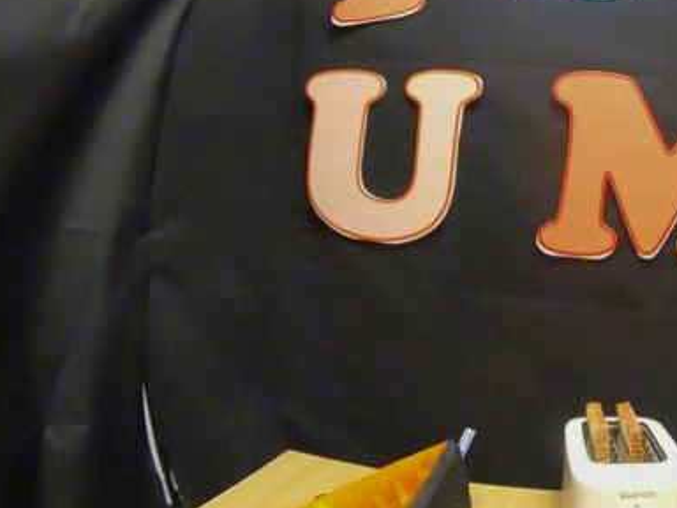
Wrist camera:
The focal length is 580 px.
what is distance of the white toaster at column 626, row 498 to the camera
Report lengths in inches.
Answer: ~17.4 in
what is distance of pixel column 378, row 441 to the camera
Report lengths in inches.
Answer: ~34.3 in
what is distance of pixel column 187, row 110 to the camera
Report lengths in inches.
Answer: ~40.1 in
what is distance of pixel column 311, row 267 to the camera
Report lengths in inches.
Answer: ~35.8 in
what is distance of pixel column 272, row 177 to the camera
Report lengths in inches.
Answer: ~36.9 in
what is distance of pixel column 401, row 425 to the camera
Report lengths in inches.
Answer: ~33.6 in
